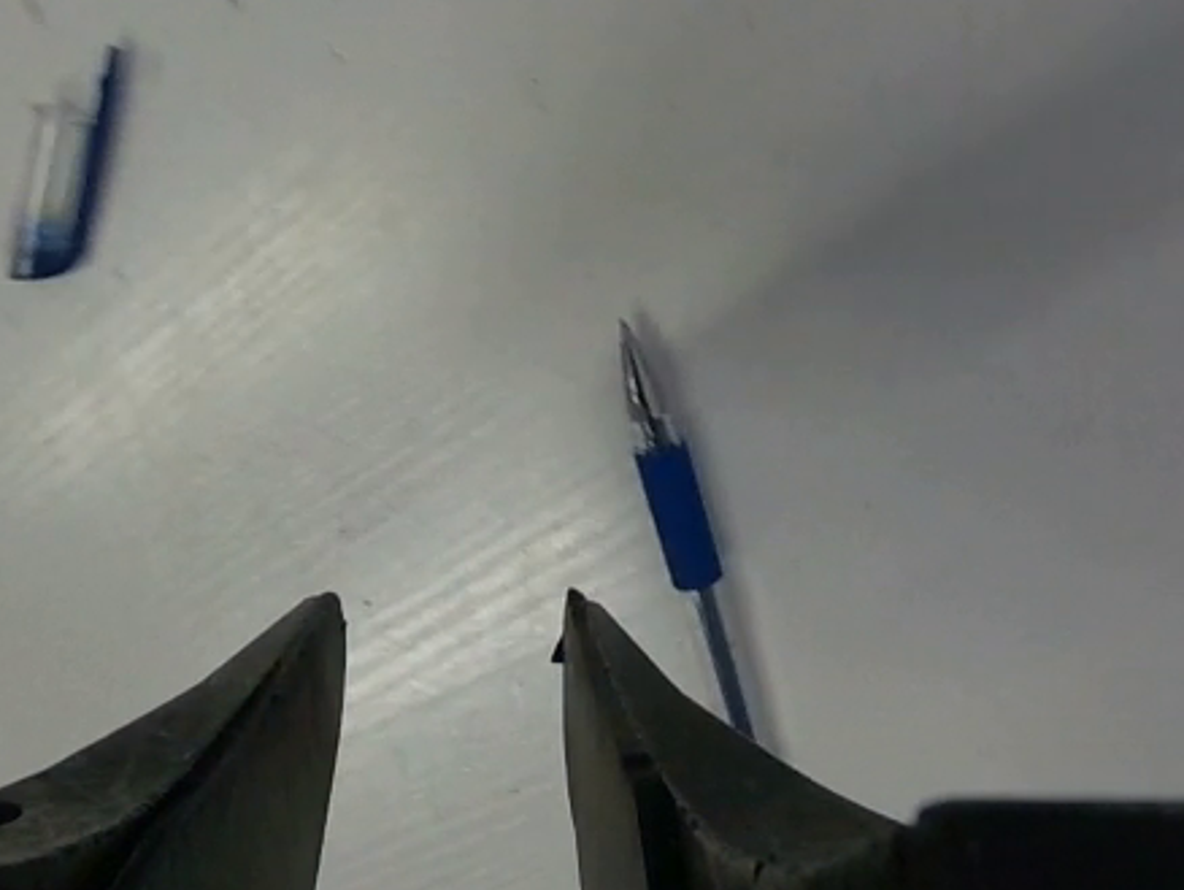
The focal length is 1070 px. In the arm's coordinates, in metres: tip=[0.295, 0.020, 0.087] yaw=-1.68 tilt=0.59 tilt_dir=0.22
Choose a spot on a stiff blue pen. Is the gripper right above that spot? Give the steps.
Stiff blue pen: at (660, 453)
Spot straight below the gripper: (541, 473)
Offset right in the image ~ 0.024 m
Offset up in the image ~ 0.007 m
Image right, in the arm's axes = (cos(yaw), sin(yaw)) = (cos(-1.68), sin(-1.68)) = (-0.109, -0.994)
Image up, in the arm's axes = (-sin(yaw), cos(yaw)) = (0.994, -0.109)
Move = offset right * image right + offset up * image up = 0.024 * (-0.109, -0.994) + 0.007 * (0.994, -0.109) = (0.004, -0.025) m
New position = tip + move = (0.295, 0.020) + (0.004, -0.025) = (0.299, -0.005) m
Distance to move = sqrt(0.004**2 + (-0.025)**2) = 0.025 m
Lined up (within 0.02 m)? 0.025 >= 0.02, so no
